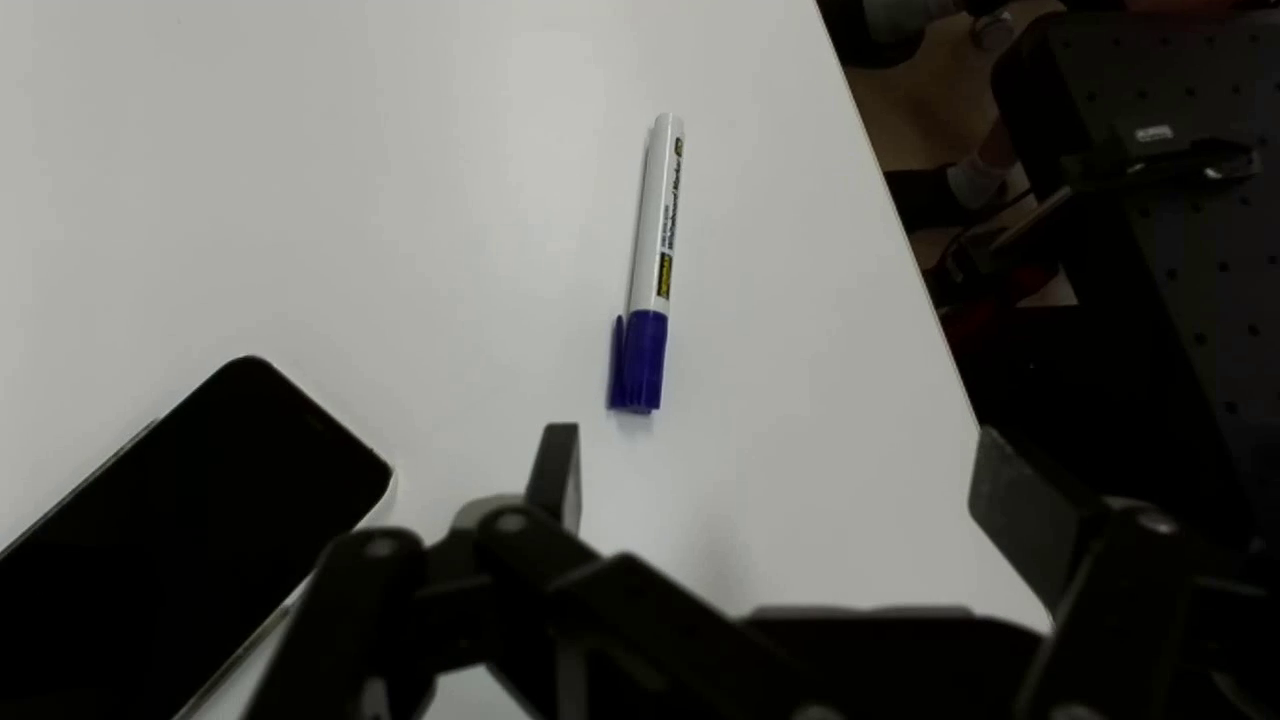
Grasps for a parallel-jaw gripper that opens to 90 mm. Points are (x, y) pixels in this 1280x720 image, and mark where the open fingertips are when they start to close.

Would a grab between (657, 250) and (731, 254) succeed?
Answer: No

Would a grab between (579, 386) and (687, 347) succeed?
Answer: Yes

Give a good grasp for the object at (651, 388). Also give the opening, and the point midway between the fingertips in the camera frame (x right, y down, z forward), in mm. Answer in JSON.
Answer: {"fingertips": [[608, 251], [692, 266]], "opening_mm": 35, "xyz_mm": [3, -43, 301]}

